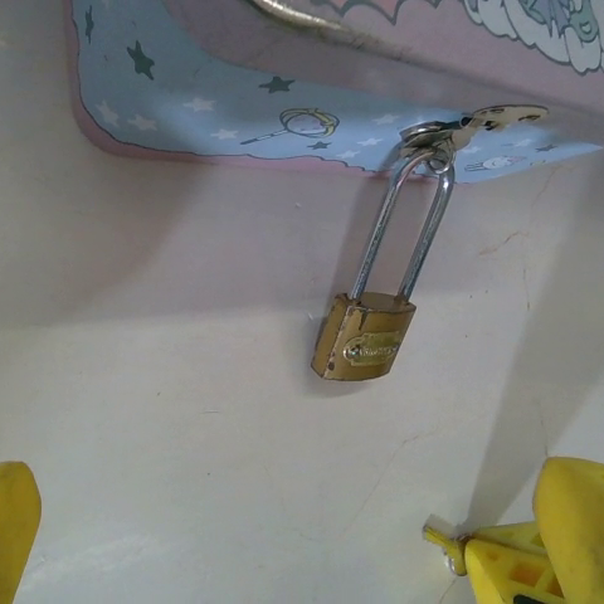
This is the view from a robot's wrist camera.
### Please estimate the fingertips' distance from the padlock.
6.6 centimeters.

